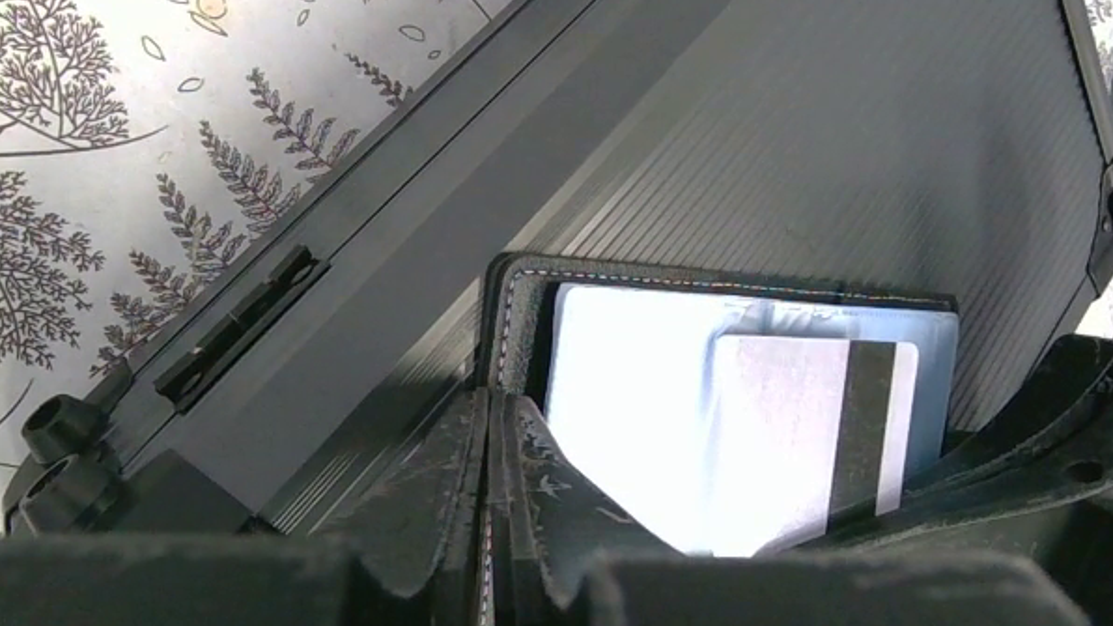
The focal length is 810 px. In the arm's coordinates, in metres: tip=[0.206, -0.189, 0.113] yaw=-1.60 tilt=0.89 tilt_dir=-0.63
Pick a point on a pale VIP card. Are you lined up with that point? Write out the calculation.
Pale VIP card: at (811, 419)
Going straight down, the gripper lands at: (291, 323)
Offset right in the image ≈ 0.079 m
Offset up in the image ≈ -0.013 m
Image right, in the arm's axes = (cos(yaw), sin(yaw)) = (cos(-1.60), sin(-1.60)) = (-0.029, -1.000)
Image up, in the arm's axes = (-sin(yaw), cos(yaw)) = (1.000, -0.029)
Move = offset right * image right + offset up * image up = 0.079 * (-0.029, -1.000) + (-0.013) * (1.000, -0.029) = (-0.015, -0.079) m
New position = tip + move = (0.206, -0.189) + (-0.015, -0.079) = (0.191, -0.268) m
Length of the move = sqrt((-0.015)^2 + (-0.079)^2) = 0.080 m
Lined up (within 0.02 m)? 0.080 >= 0.02, so no
